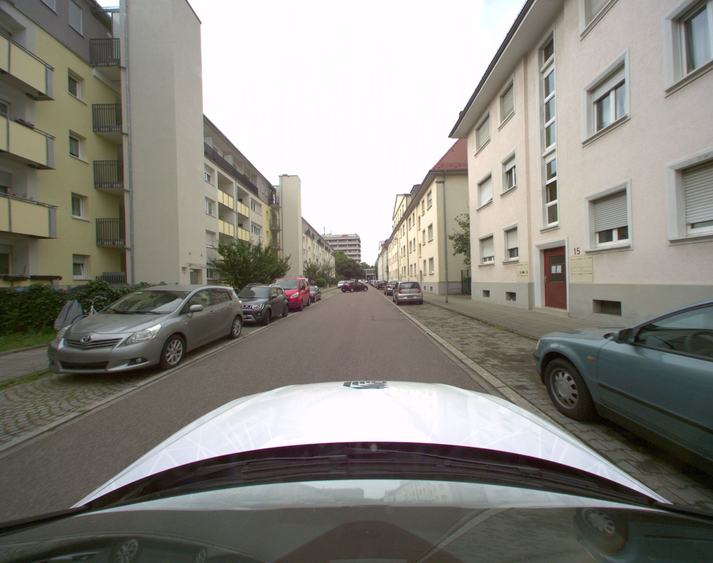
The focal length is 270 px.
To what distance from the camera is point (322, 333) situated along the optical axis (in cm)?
775

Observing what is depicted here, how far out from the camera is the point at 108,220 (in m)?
13.6

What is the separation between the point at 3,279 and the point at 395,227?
45701 millimetres

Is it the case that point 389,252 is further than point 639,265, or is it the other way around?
point 389,252

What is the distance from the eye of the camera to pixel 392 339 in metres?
6.82

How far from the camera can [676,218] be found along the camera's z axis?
5.57m

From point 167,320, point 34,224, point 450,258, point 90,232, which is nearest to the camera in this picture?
point 167,320

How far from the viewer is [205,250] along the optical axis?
50.0 ft

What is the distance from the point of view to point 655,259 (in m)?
5.90

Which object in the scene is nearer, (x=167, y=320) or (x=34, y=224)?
(x=167, y=320)

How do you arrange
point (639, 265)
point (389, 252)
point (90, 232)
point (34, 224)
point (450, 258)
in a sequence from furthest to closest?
point (389, 252), point (450, 258), point (90, 232), point (34, 224), point (639, 265)

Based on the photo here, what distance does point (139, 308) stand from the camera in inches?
213

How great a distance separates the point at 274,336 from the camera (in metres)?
7.73

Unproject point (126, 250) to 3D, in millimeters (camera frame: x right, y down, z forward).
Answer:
(-13557, -1667, 15427)

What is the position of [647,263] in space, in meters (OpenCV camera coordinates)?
(6.51, -0.37, 6.07)

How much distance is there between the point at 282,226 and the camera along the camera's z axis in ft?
122

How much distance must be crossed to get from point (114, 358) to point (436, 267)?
2171 centimetres

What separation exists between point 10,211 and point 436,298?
20587mm

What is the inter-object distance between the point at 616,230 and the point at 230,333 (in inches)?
450

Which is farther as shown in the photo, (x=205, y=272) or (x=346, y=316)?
(x=205, y=272)

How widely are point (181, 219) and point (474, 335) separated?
1415 centimetres

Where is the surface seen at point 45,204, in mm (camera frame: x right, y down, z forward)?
(-12486, -2926, 10536)

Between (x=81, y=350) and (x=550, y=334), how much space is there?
276 inches
